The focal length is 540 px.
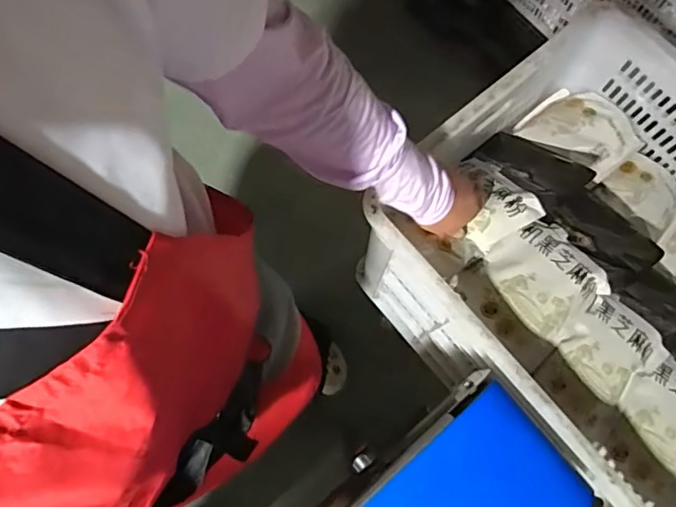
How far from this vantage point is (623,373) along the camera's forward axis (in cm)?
59.9

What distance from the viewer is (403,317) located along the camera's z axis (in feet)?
2.625

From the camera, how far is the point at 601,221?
0.651m

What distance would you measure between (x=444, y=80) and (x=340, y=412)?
37.65 inches

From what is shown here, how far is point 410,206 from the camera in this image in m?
0.516

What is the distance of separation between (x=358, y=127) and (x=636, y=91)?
46.3cm

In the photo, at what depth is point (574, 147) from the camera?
2.320ft

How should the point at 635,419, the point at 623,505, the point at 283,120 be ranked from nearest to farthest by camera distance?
the point at 283,120 → the point at 623,505 → the point at 635,419

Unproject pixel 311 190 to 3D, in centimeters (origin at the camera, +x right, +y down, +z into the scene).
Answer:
(-5.7, -13.8, 119.2)

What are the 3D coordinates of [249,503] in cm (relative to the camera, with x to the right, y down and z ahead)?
(-21.3, 60.7, 134.7)

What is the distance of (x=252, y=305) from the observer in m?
0.413

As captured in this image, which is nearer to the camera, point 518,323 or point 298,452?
point 518,323

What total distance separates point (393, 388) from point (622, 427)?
91.6cm

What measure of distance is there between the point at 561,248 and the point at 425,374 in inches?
35.67

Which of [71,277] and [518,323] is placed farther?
[518,323]

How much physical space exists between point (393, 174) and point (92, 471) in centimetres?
31.7

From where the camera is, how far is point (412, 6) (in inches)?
58.08

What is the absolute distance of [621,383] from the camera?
0.597 meters

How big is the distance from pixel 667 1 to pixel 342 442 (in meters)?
1.257

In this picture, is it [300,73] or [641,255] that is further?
[641,255]

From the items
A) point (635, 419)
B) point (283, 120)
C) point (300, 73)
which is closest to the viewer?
point (300, 73)

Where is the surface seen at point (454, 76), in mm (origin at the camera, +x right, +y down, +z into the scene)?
(319, -485, 1461)

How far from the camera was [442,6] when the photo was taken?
1.436 metres
